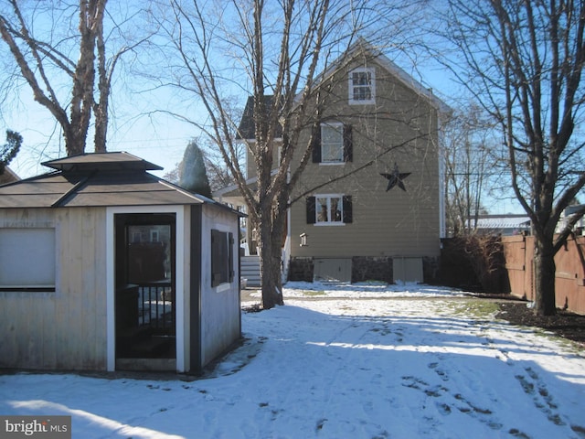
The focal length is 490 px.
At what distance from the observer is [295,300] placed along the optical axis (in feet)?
48.2

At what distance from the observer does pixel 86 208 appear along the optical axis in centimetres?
631

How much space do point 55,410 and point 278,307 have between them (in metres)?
7.51

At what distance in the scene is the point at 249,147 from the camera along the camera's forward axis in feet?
42.1

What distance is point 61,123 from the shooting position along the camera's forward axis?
11.5 meters

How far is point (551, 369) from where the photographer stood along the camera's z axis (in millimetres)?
6449

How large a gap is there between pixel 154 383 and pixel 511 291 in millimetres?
13112

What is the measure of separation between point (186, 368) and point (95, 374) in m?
1.11

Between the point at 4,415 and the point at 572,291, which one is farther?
the point at 572,291

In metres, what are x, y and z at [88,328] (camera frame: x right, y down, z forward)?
(-2.61, 1.39, 6.29)

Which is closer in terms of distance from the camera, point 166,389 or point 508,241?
point 166,389

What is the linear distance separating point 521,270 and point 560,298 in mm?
3009

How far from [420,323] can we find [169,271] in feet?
17.4

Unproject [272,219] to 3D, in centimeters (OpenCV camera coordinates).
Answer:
(-50, 1, 1262)

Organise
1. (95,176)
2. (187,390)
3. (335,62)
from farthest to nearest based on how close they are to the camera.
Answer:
(335,62) → (95,176) → (187,390)

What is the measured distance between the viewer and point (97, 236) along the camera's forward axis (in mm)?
6289

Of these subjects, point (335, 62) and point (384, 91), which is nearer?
point (335, 62)

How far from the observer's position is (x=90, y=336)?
629cm

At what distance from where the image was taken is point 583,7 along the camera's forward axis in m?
8.88

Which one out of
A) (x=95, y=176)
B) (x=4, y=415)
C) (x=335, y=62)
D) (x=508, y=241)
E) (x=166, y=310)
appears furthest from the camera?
(x=508, y=241)

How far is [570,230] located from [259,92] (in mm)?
7447

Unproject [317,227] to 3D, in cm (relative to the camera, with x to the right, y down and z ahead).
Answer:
(106, 33, 2088)

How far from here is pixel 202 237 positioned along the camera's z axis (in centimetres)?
646
